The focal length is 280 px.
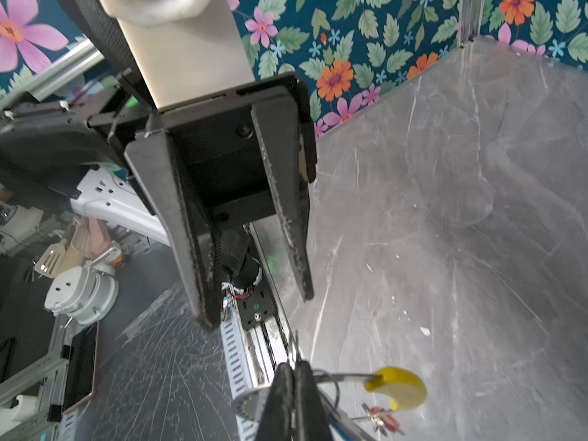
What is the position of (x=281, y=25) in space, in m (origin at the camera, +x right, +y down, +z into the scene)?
(-0.028, -0.399, 0.598)

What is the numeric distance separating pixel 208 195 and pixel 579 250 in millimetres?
511

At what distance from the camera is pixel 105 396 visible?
0.55 meters

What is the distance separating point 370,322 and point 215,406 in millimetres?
287

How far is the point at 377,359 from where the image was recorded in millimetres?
415

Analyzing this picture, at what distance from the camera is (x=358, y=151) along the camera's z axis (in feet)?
2.13

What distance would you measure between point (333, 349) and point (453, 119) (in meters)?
0.51

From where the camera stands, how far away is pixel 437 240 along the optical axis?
1.554 ft

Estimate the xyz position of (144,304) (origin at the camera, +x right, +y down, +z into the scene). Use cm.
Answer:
(-34.5, 18.1, 63.9)

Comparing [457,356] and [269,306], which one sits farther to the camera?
[269,306]

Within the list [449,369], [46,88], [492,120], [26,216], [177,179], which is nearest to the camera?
[177,179]

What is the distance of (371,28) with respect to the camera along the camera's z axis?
0.67 m

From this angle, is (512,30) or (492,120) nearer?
(492,120)

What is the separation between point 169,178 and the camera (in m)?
0.11

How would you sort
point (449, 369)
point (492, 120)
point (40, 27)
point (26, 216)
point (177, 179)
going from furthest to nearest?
point (26, 216)
point (492, 120)
point (40, 27)
point (449, 369)
point (177, 179)

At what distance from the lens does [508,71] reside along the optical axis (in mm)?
611

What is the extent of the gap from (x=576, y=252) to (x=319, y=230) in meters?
0.39

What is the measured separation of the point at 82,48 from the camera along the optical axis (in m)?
0.49

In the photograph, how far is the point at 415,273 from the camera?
45.8 cm

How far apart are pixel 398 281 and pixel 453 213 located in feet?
0.50

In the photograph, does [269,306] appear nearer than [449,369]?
No

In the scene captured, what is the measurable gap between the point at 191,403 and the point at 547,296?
563 millimetres

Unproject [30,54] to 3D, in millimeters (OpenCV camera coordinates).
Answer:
(-463, -272, 479)
